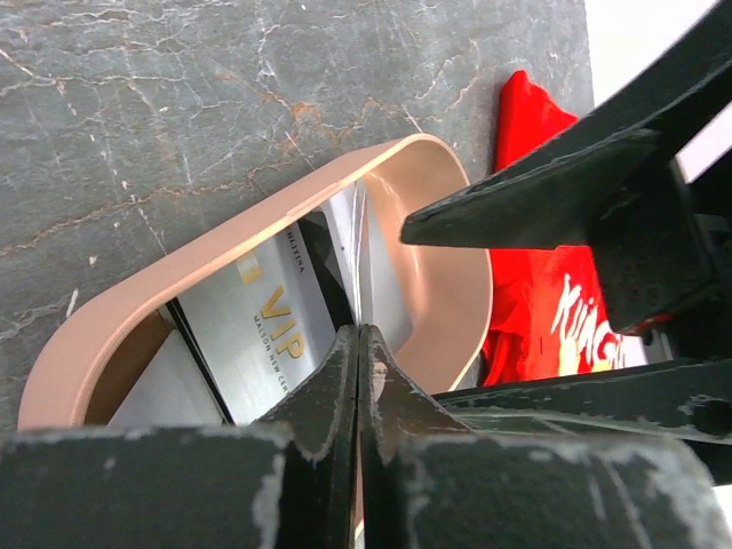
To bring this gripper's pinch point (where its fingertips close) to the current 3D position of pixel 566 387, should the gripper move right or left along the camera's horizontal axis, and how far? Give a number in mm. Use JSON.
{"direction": "right", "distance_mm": 54}

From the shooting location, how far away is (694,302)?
150mm

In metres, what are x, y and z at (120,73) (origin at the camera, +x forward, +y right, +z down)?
(0.148, -0.074, -0.060)

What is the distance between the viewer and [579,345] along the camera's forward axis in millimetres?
459

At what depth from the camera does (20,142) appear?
0.127m

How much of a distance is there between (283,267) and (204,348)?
4.1cm

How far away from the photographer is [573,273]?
434 mm

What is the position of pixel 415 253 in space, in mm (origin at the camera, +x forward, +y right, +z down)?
(250, 25, -11)

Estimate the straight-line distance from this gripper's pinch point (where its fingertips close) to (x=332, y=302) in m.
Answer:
0.050

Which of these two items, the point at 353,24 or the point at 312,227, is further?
the point at 353,24

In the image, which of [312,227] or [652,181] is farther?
[312,227]

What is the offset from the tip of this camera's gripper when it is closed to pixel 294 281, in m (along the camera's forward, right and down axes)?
(0.032, -0.024, -0.016)

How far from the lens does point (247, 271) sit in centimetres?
16.5

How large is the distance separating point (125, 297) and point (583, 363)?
1.472ft

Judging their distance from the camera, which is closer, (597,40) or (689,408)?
(689,408)

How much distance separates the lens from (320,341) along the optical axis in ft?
0.624

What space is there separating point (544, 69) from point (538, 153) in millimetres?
329

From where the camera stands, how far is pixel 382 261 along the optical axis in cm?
23.3

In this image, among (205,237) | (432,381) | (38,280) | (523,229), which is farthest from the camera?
(432,381)

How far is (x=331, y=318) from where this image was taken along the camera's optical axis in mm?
195

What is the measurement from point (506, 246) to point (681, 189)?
0.200ft

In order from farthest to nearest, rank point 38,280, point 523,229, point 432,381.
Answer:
point 432,381 > point 523,229 > point 38,280

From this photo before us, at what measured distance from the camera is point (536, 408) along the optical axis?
12.9 cm

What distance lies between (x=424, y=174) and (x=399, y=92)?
0.204 ft

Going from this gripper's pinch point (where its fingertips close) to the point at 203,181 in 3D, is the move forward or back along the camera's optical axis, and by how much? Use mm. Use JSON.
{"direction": "forward", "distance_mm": 19}

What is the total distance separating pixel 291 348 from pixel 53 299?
0.077 m

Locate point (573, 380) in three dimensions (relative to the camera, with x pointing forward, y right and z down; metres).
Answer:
(0.127, 0.054, 0.027)
